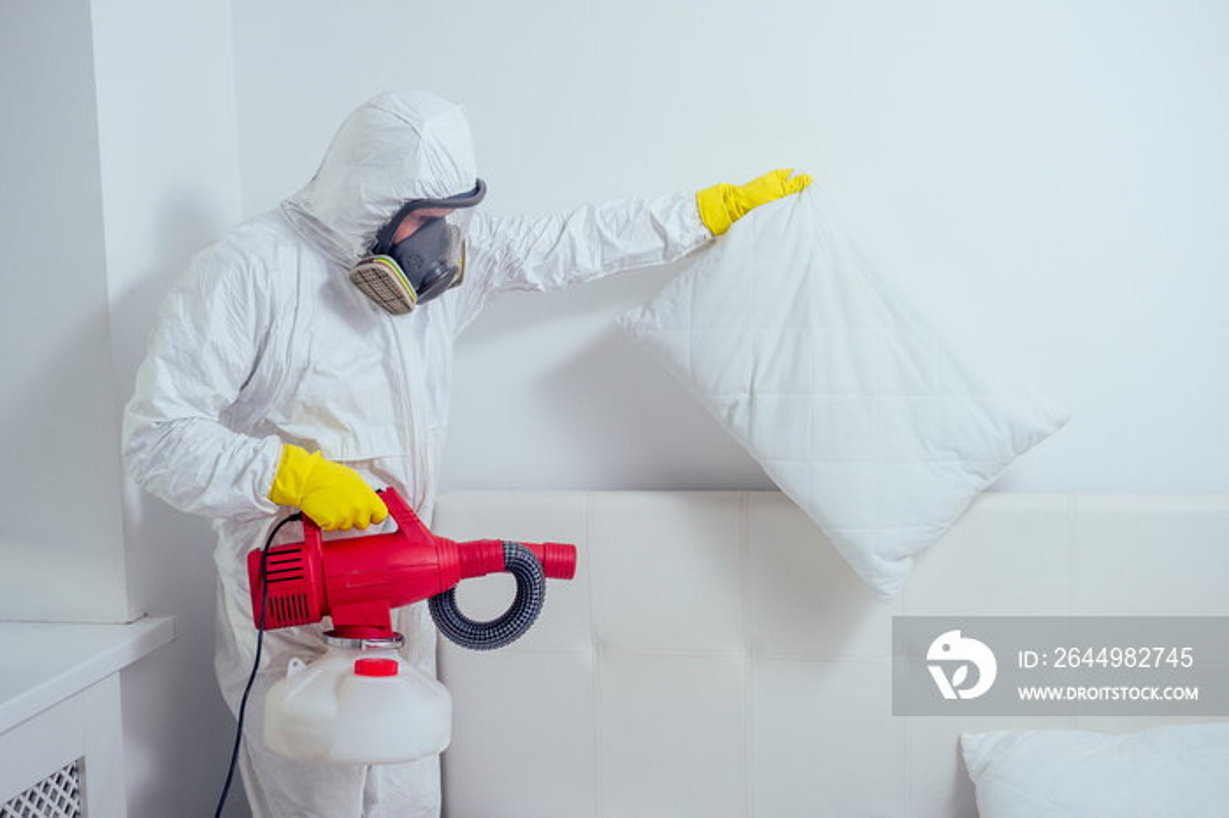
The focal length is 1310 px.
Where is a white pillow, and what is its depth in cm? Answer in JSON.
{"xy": [840, 385], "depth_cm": 200.4}
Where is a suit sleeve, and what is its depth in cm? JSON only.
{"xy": [576, 244], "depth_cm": 209.6}
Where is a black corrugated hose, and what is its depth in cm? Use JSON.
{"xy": [501, 624], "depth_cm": 185.0}
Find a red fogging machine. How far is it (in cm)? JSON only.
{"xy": [366, 639], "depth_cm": 179.4}
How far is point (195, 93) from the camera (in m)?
2.226
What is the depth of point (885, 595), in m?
1.996
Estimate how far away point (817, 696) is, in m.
2.076
